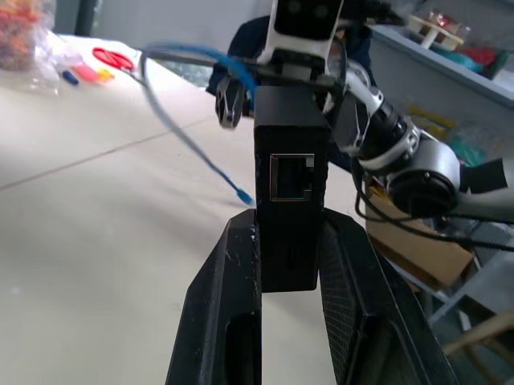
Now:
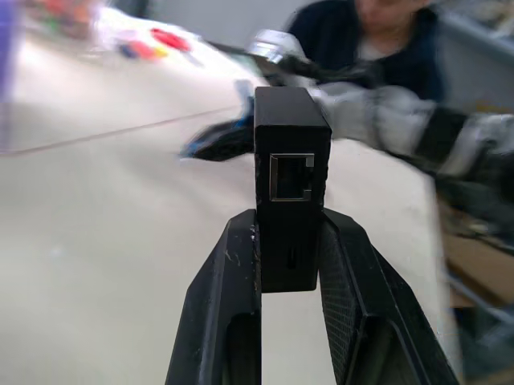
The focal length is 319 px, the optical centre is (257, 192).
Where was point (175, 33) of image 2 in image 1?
[118, 51]
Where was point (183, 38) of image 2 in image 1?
[127, 57]
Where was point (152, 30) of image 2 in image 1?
[94, 50]
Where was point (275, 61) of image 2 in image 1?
moved
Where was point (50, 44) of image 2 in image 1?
out of view
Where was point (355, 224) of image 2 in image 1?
on the gripper
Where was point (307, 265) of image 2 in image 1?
on the gripper
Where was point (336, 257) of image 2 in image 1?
on the gripper
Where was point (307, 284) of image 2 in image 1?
on the gripper
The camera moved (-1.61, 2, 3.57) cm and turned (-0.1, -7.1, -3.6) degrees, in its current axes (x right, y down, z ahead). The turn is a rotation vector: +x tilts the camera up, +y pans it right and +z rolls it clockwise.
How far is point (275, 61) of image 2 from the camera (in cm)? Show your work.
Match in image 1: it moved, so can't triangulate
Depth by eye ~ 27.0 cm
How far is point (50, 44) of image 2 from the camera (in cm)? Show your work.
Match in image 1: out of view, so can't triangulate
Depth by eye ~ 37.3 cm
